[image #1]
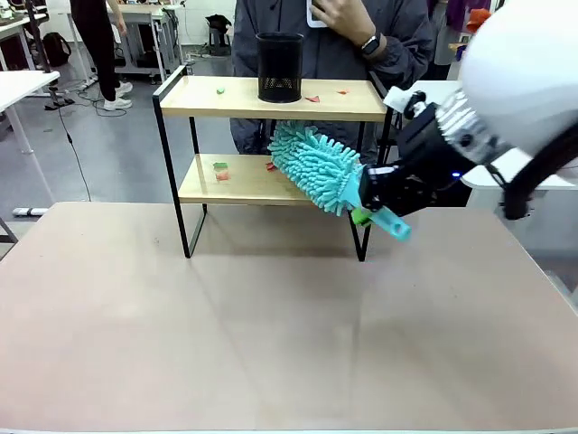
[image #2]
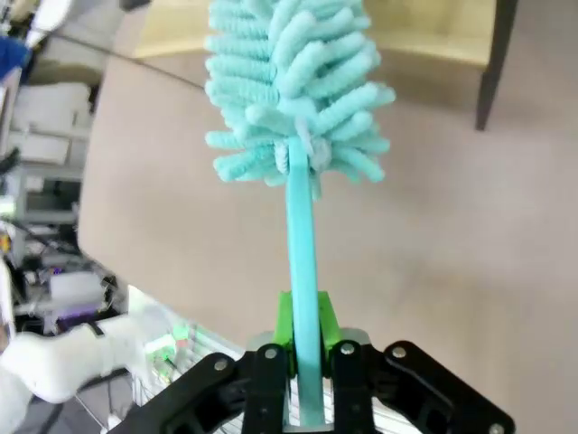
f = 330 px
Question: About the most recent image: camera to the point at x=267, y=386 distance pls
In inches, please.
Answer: about 3.8 inches

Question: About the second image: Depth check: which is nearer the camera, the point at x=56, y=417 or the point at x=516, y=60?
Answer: the point at x=516, y=60

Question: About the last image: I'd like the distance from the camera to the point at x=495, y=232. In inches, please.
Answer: about 12.2 inches

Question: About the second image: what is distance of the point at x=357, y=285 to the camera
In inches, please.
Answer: about 15.3 inches

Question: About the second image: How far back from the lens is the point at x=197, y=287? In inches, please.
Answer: about 20.3 inches

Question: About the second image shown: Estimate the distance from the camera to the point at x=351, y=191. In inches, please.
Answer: about 15.3 inches

